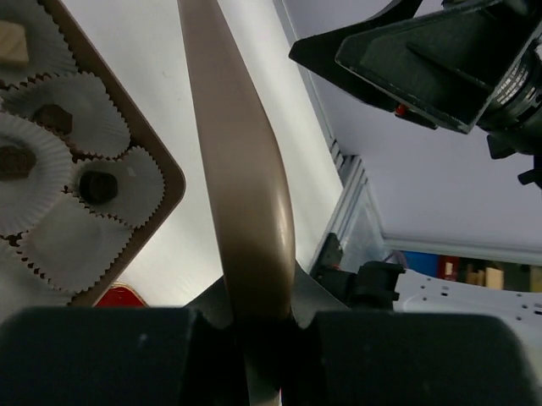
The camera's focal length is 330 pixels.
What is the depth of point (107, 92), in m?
0.24
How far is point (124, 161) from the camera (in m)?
0.28
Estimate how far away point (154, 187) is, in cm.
29.4
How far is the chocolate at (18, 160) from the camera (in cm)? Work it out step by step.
True size: about 2.1 cm
Edge pixels: (18, 147), (18, 178)
Apparent size = 178 - 147 = 31 px
Distance = focal length * true size / apparent size = 330 * 2.1 / 31 = 22.4 cm
